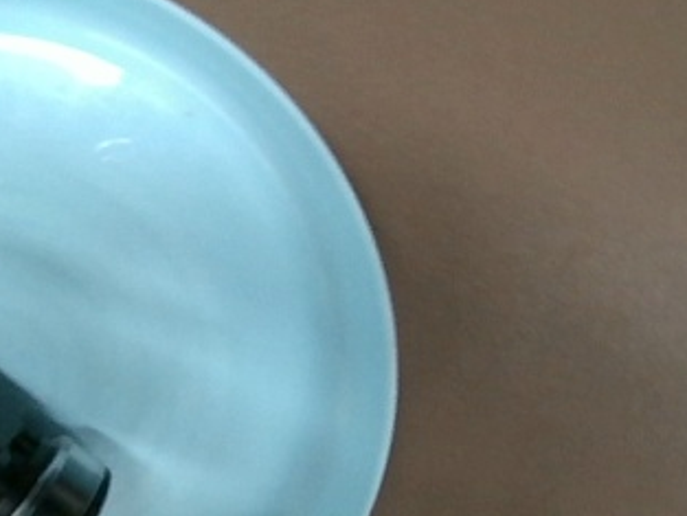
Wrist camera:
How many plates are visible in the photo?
One plate.
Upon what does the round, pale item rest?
The plate rests on a brown surface.
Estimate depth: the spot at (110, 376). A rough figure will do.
20 centimetres
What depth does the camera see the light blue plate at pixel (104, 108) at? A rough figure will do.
18 centimetres
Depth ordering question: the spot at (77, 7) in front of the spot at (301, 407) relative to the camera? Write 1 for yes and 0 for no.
1
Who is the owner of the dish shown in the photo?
The photo cannot tell.
